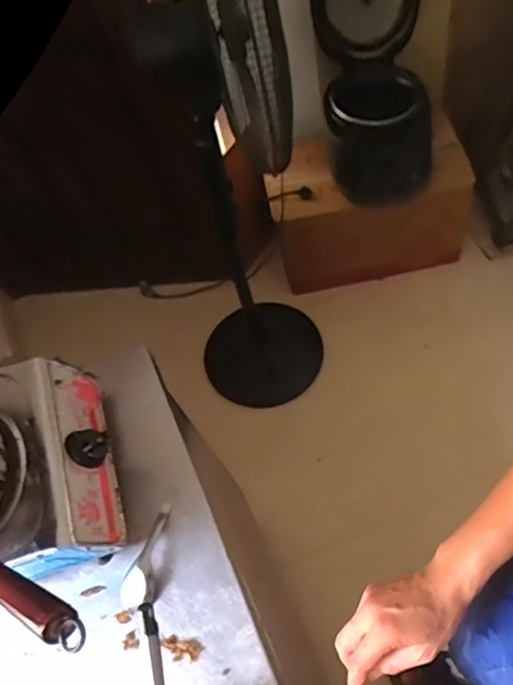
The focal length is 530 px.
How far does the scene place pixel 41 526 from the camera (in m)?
0.658

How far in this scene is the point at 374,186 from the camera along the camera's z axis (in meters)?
1.734

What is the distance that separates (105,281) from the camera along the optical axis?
207.2cm

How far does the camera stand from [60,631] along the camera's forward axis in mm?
406

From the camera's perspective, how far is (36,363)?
2.654ft

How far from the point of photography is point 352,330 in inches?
71.45

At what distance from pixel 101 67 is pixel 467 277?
114.6 centimetres

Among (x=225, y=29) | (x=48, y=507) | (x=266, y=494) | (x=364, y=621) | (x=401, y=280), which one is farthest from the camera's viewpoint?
(x=401, y=280)

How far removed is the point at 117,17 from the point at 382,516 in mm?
1394

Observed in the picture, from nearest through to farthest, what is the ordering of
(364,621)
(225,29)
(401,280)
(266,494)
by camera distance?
(364,621)
(225,29)
(266,494)
(401,280)

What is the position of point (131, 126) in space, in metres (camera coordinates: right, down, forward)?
(-0.280, -0.489, 1.561)

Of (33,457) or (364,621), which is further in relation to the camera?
(33,457)

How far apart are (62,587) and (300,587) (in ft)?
3.155

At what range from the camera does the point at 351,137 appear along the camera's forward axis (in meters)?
1.623

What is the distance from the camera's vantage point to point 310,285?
6.200 feet

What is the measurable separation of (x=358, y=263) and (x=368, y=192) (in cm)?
20.9

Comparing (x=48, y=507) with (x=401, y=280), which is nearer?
(x=48, y=507)

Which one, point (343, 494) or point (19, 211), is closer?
point (343, 494)

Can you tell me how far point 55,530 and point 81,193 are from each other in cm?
142.2

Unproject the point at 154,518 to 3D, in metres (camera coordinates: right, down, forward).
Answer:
(-0.138, 0.250, 0.734)

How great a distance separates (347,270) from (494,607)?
4.867ft

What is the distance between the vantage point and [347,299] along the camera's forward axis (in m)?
1.872

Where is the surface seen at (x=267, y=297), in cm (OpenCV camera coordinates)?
(5.5, -12.1, 191.5)
